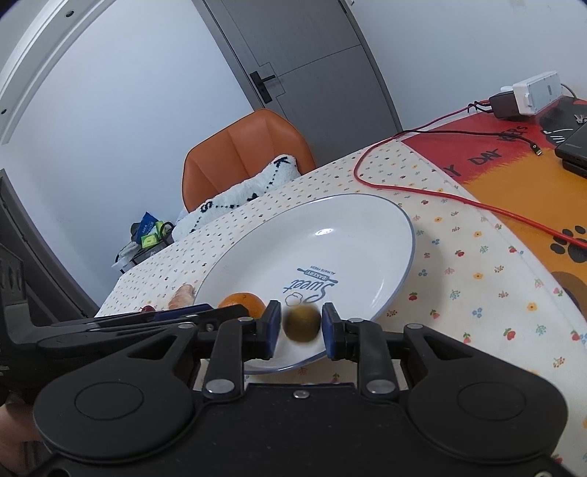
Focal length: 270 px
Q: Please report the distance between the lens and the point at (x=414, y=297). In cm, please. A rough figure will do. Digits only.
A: 19
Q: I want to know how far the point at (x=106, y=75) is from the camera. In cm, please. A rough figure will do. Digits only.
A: 139
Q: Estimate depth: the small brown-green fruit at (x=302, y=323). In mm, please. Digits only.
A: 127
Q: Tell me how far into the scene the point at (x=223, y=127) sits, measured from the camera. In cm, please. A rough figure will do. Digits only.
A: 173
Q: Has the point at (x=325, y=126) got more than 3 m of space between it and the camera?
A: no
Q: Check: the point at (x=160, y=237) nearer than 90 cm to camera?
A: no
